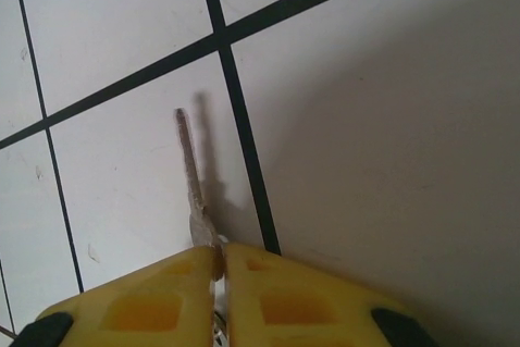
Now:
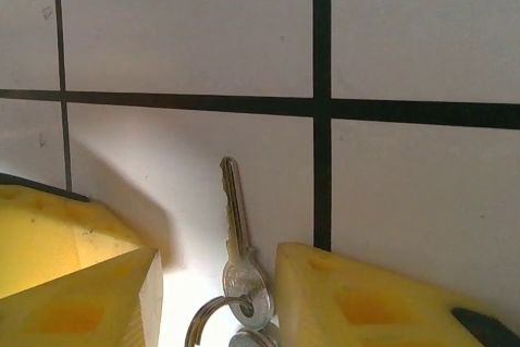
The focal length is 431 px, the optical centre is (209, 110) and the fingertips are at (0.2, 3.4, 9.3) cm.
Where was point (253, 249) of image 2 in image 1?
[204, 204]
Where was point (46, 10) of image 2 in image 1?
[22, 52]
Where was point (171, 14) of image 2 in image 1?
[105, 10]
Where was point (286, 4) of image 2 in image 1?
out of view
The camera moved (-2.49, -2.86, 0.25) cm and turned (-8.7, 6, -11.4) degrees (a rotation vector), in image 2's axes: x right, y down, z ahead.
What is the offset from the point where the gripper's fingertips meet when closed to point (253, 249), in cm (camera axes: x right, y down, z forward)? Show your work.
Same point in image 1: (204, 204)
Lens distortion: small
Corrected for the turn = (204, 204) rotated by (8.7, -6, 11.4) degrees = (148, 131)
Disparity in y = 131 - 249 = -118 px
Pixels from centre = 131 - 110 = 21 px
Depth = (focal length · move down - pixels from centre · move ahead) / disparity = (431 · (-2.86) - 21 · 0.25) / (-118) = (-1232.66 - 5.25) / (-118) = -1237.91 / (-118) = 10.5 cm
Right of the camera = (x - centre x) · depth / focal length = (253 - 209) · 10.5 / 431 = 1.1 cm
Down from the camera = (y - centre y) · depth / focal length = (249 - 110) · 10.5 / 431 = 3.4 cm
Offset = (right, down, depth) - fingertips = (1.1, 3.4, 10.5) - (0.2, 3.4, 9.3) = (0.9, 0.0, 1.2) cm
Between the fingers? maybe
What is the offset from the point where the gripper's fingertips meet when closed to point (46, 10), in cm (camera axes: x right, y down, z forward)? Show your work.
Same point in image 1: (22, 52)
Lens distortion: small
Corrected for the turn = (22, 52) rotated by (8.7, -6, 11.4) degrees = (-19, -66)
Disparity in y = -66 - 10 = -76 px
Pixels from centre = -66 - 110 = -176 px
Depth = (focal length · move down - pixels from centre · move ahead) / disparity = (431 · (-2.86) - (-176) · 0.25) / (-76) = (-1232.66 - (-44)) / (-76) = -1188.66 / (-76) = 15.6 cm
Right of the camera = (x - centre x) · depth / focal length = (46 - 209) · 15.6 / 431 = -5.9 cm
Down from the camera = (y - centre y) · depth / focal length = (10 - 110) · 15.6 / 431 = -3.6 cm
Offset = (right, down, depth) - fingertips = (-5.9, -3.6, 15.6) - (0.2, 3.4, 9.3) = (-6.1, -7.0, 6.3) cm
Between the fingers? no
